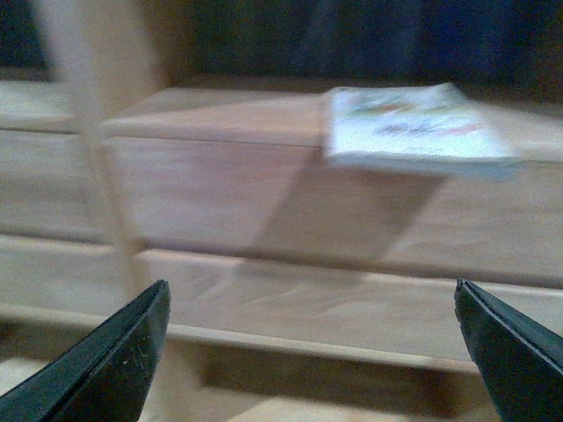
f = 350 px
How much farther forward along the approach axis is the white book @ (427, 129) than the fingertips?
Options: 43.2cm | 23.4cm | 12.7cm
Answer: 23.4cm
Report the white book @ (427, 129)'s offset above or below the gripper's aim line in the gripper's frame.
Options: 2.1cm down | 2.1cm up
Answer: 2.1cm down
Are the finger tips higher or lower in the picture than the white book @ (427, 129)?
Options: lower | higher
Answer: lower
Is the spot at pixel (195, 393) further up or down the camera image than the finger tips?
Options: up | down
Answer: down
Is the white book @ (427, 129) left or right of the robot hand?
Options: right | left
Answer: right
